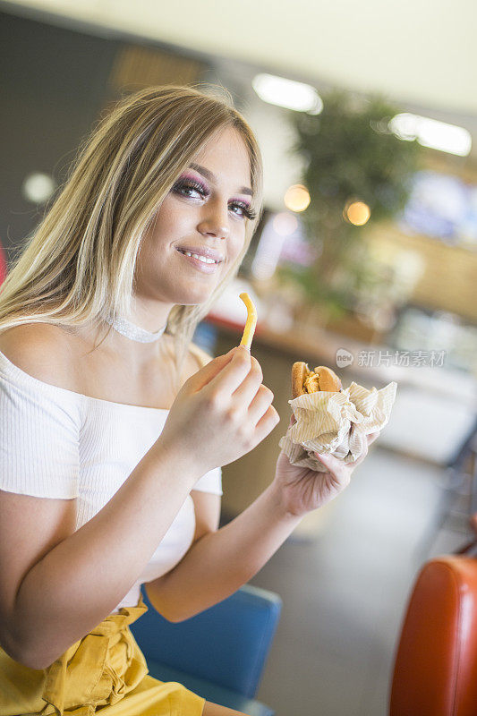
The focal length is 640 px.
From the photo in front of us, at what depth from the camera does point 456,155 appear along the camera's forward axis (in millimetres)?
6211

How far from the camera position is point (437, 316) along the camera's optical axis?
223 inches

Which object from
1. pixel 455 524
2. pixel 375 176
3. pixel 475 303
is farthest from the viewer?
pixel 475 303

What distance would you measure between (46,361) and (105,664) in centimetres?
39

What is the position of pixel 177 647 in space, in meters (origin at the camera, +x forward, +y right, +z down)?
(1.10, -0.10, 0.50)

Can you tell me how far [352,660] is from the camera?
2000 mm

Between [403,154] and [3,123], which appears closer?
[3,123]

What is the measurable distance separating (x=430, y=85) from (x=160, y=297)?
1.22m

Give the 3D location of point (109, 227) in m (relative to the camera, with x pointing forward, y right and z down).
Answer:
(0.80, -0.16, -0.16)

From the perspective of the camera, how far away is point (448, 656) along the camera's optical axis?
3.11 ft

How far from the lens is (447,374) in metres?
0.99

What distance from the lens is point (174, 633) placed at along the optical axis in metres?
1.11

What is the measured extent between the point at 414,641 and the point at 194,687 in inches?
14.3

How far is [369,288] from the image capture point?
2994 mm

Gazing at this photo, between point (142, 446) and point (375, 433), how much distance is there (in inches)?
11.7

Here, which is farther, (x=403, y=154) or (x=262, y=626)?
(x=403, y=154)

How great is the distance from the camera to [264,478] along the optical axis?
1022mm

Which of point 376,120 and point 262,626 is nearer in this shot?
point 262,626

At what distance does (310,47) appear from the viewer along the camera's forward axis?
156 centimetres

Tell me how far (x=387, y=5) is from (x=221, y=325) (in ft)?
2.50

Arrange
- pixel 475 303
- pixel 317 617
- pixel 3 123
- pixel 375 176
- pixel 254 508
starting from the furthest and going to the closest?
1. pixel 475 303
2. pixel 375 176
3. pixel 317 617
4. pixel 3 123
5. pixel 254 508

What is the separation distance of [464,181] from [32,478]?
6.81 metres

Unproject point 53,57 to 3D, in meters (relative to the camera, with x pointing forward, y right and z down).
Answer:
(1.63, -0.47, -0.77)
